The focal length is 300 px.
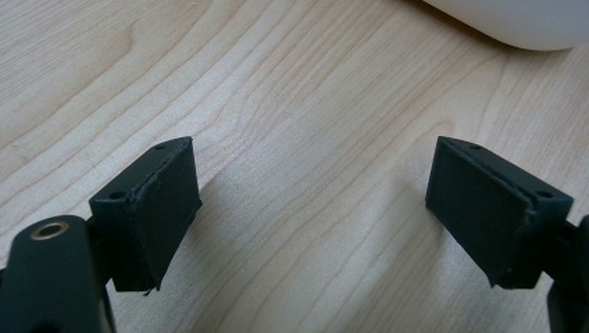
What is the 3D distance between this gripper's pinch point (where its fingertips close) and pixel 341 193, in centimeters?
2.7

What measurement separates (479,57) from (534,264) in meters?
0.12

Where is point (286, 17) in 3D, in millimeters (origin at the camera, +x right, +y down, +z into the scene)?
(-4, -79, 158)

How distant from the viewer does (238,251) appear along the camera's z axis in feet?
0.38

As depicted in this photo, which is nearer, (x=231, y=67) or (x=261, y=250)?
(x=261, y=250)

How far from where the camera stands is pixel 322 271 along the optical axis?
0.370 feet

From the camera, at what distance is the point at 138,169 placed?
0.08 m

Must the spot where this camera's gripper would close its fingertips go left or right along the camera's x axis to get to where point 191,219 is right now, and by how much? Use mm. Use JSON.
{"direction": "left", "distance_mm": 41}

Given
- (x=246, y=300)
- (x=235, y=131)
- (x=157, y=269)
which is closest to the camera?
(x=157, y=269)

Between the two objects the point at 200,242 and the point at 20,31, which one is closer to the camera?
the point at 200,242

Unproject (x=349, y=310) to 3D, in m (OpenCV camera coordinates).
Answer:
(0.020, 0.052, 0.108)

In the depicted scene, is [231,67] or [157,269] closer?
[157,269]

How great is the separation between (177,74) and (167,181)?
0.08 meters

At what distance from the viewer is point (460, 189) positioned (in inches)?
3.58

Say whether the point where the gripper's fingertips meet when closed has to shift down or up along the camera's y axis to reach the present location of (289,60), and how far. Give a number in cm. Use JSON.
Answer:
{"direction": "up", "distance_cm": 4.8}

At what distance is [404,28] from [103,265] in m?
0.17

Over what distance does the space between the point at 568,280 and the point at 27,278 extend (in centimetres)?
11.0

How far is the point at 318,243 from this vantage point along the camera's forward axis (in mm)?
117

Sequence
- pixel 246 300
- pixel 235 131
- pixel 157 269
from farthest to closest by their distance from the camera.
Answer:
1. pixel 235 131
2. pixel 246 300
3. pixel 157 269

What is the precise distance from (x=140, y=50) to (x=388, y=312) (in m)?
0.16

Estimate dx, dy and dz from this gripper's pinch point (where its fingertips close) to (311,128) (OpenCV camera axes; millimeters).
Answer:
(3, -13, 28)

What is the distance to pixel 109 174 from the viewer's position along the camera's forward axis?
4.89 inches

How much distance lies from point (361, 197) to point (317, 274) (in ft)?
0.12

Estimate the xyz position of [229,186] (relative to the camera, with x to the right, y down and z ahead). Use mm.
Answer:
(-27, 8, 124)

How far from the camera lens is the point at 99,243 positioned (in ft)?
0.22

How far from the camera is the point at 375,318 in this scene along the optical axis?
10.7 cm

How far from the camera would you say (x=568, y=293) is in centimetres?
6.7
